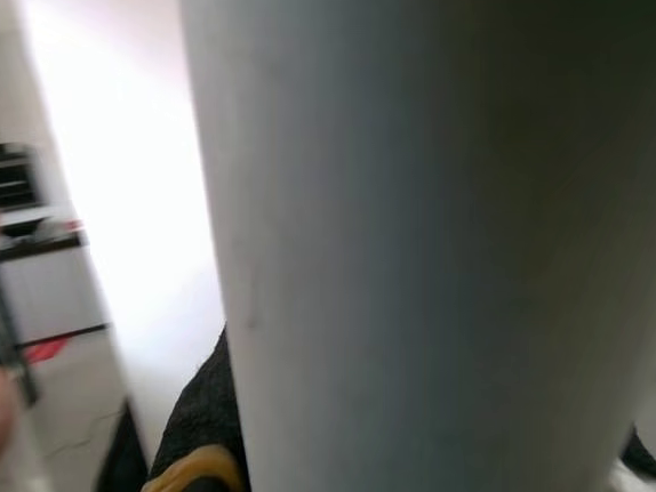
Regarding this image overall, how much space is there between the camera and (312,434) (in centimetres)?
6.1

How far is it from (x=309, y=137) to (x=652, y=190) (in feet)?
0.113

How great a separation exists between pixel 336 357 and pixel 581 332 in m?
0.028

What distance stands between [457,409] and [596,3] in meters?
0.044

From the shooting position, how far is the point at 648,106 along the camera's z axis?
41 millimetres

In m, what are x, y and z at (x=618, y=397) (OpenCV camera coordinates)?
(0.039, 0.021, 0.061)

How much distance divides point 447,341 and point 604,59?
0.031 metres

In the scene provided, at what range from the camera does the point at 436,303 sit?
0.159 feet

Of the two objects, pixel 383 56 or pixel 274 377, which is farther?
pixel 274 377

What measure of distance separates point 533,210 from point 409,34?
0.020m

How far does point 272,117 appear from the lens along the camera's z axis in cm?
4.7

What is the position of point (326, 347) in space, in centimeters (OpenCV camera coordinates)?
(0.0, 1.2, 5.3)

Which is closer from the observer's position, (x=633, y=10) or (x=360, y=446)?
(x=633, y=10)

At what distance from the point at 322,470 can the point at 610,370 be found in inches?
1.57

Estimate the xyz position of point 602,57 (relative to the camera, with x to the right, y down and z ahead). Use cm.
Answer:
(2.4, -1.6, 4.0)

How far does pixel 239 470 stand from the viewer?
66 mm

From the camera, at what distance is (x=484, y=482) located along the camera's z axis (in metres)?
0.061

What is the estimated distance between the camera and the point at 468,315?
0.049 metres

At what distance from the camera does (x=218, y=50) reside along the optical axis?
5.2 centimetres

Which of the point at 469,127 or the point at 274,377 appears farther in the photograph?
the point at 274,377

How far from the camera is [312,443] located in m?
0.061
